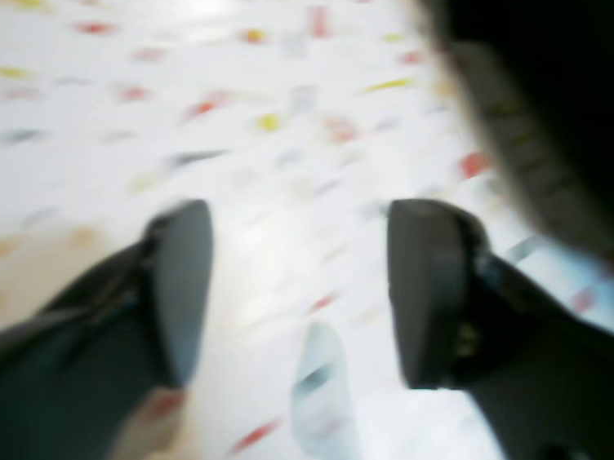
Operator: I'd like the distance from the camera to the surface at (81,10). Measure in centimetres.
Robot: 20.4
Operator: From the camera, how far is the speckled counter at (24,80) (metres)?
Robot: 0.188
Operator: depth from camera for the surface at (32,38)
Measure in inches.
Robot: 7.7
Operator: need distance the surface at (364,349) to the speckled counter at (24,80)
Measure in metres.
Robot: 0.179
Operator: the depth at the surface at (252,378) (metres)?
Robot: 0.163
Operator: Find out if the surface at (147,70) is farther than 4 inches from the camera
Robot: yes
